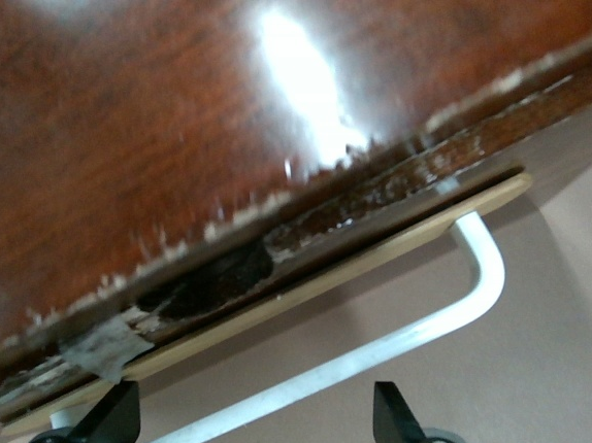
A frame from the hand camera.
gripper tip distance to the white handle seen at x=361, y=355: 6.0 centimeters.
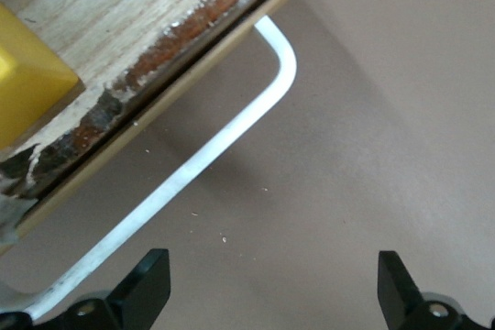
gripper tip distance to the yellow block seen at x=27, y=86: 13.0 centimeters.
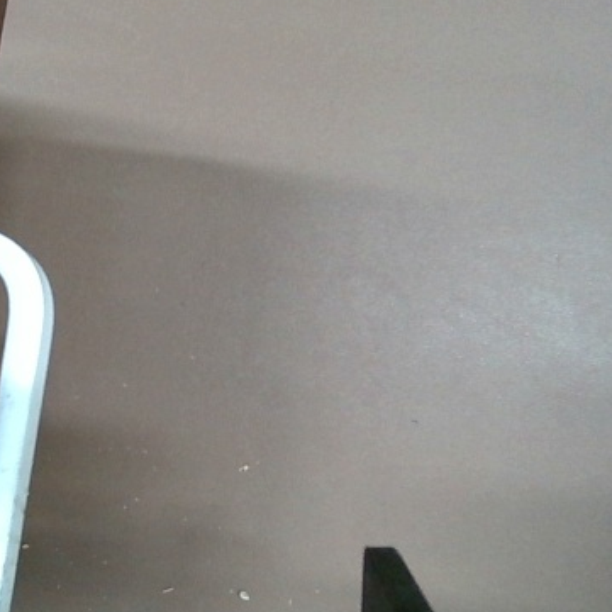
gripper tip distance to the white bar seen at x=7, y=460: 5.5 centimeters.
